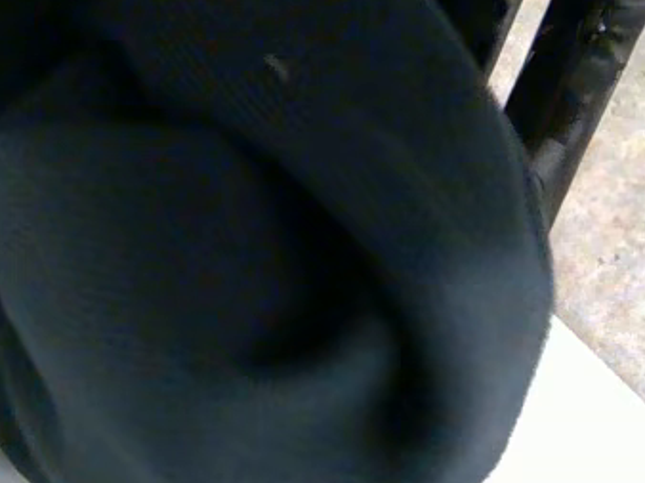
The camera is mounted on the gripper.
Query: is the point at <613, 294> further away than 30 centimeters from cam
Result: Yes
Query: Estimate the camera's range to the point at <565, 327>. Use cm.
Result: Approximately 61.2 centimeters
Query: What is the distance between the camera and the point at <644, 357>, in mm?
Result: Approximately 587 millimeters
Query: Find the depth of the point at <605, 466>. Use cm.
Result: Approximately 33.8 centimeters
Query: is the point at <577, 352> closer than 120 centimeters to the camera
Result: Yes
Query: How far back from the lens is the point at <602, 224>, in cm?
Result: Approximately 60.5 centimeters
